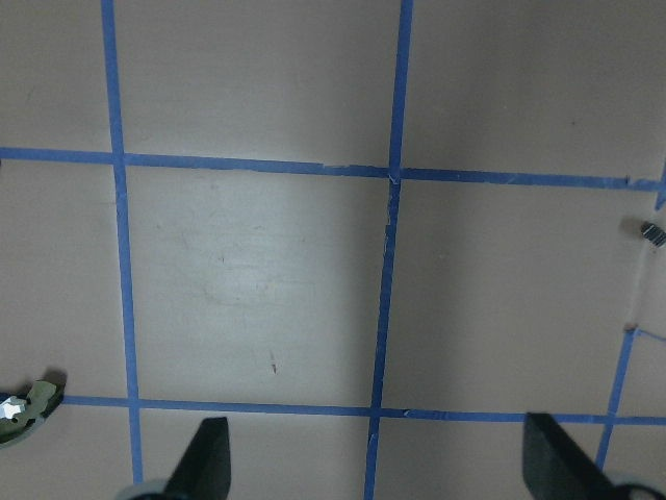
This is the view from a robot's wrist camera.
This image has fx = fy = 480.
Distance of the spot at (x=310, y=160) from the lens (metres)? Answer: around 0.42 m
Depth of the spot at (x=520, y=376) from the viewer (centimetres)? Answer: around 48 cm
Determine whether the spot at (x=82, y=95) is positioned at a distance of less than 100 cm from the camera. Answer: yes
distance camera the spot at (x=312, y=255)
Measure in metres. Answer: around 0.44 m
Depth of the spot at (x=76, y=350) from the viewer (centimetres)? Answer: around 46 cm
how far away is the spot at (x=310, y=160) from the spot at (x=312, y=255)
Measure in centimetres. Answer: around 9 cm
